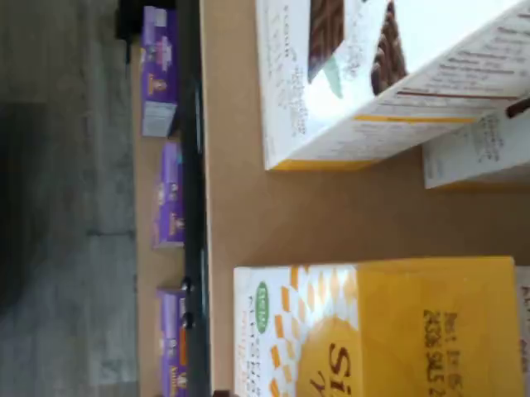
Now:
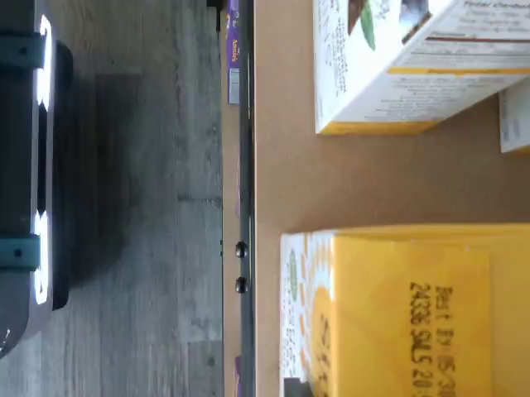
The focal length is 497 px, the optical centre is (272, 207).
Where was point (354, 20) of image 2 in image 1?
[315, 70]
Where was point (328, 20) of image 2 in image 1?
[281, 67]
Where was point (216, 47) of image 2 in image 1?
[126, 79]
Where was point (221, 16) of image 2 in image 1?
[132, 50]
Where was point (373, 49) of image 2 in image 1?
[339, 97]
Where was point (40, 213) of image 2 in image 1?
out of view
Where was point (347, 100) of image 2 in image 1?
[306, 141]
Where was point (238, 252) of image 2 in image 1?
[184, 287]
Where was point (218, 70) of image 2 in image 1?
[128, 102]
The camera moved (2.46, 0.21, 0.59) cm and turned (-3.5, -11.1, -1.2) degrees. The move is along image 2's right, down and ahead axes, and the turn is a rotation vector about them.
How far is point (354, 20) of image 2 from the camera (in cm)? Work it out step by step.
In image 1: (315, 70)
Lens distortion: small
Without the rotation = (315, 70) rotated by (3.5, 11.1, 1.2) degrees = (420, 33)
Parallax in x = 420 − 354 = 66 px
Pixels from centre = 420 − 272 = 148 px
Depth = (focal length × move right − pixels from centre × move ahead) ÷ parallax = (497 × 2.46 − 148 × 0.59) ÷ 66 = (1222.62 − 87.32) ÷ 66 = 1135.3 ÷ 66 = 17.2 cm
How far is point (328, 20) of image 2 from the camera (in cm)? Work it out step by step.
In image 1: (281, 67)
Lens distortion: small
Without the rotation = (281, 67) rotated by (3.5, 11.1, 1.2) degrees = (383, 31)
Parallax in x = 383 − 328 = 55 px
Pixels from centre = 383 − 272 = 111 px
Depth = (focal length × move right − pixels from centre × move ahead) ÷ parallax = (497 × 2.46 − 111 × 0.59) ÷ 55 = (1222.62 − 65.49) ÷ 55 = 1157.13 ÷ 55 = 21.0 cm
